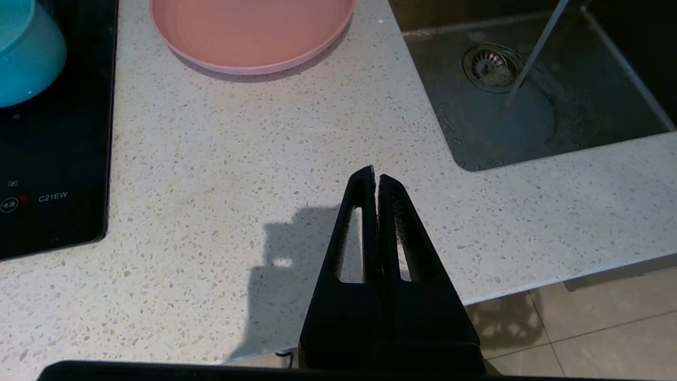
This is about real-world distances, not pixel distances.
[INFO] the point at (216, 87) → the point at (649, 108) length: 716 mm
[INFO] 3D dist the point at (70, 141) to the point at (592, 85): 784 mm
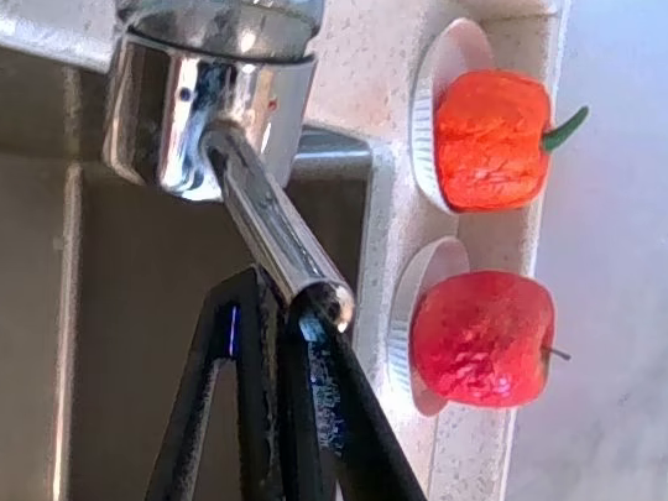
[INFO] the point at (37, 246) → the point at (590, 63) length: 362 mm
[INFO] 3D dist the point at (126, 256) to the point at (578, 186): 285 mm
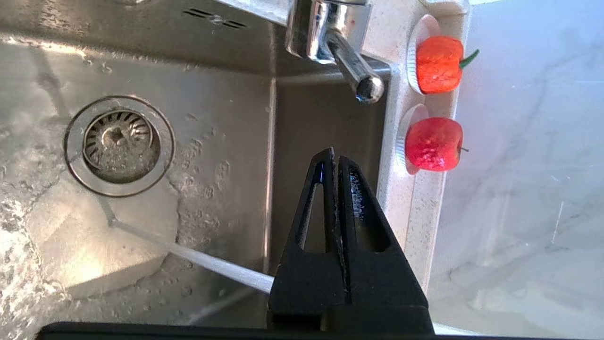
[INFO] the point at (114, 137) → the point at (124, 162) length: 31 mm
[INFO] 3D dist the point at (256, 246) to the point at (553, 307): 462 mm
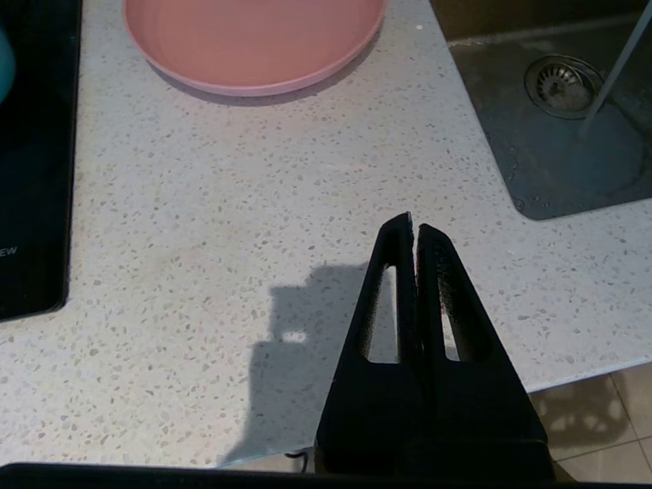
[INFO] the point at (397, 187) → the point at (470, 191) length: 49 mm
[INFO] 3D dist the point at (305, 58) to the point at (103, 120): 154 mm
